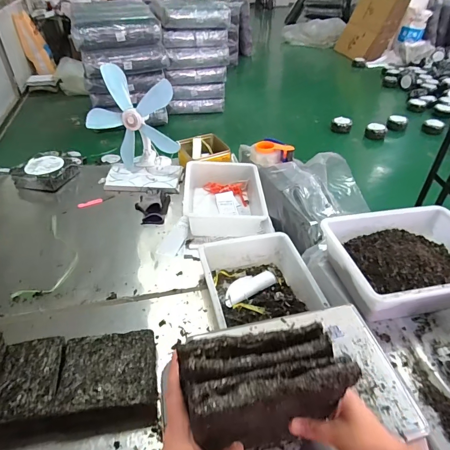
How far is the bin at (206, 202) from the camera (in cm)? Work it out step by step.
Edge pixels: (182, 199), (265, 200)
Actual size ≈ 31.2 cm
Size in pixels = √((265 − 182)² + (200 − 199)²) = 83 px
Focal length ≈ 340 px
Distance = focal length × actual size / size in pixels = 340 × 31.2 / 83 = 127.8 cm
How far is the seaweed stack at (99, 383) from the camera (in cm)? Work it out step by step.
Edge pixels: (55, 397), (156, 397)
Actual size ≈ 22.8 cm
Size in pixels = 156 − 55 = 101 px
Distance = focal length × actual size / size in pixels = 340 × 22.8 / 101 = 76.8 cm
